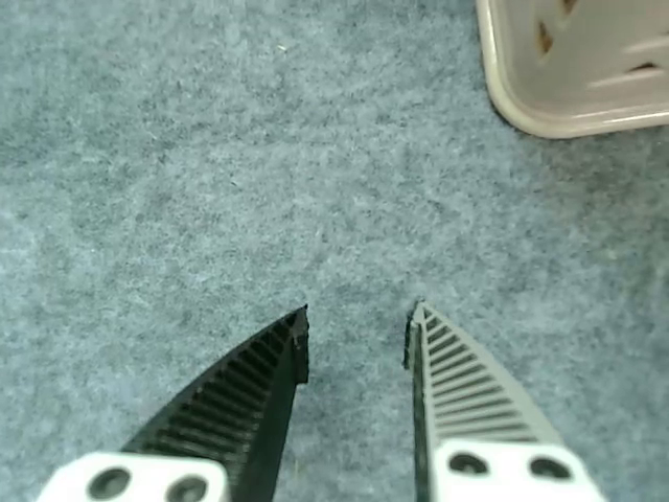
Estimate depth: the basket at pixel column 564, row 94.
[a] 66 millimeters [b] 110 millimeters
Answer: b
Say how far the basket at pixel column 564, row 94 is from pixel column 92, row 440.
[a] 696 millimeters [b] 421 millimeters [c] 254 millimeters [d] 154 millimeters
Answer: d
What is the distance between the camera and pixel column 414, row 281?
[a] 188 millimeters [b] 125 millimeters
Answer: b
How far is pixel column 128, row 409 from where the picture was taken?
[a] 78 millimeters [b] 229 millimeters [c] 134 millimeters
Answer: c
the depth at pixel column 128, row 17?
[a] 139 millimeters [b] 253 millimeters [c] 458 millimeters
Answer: a
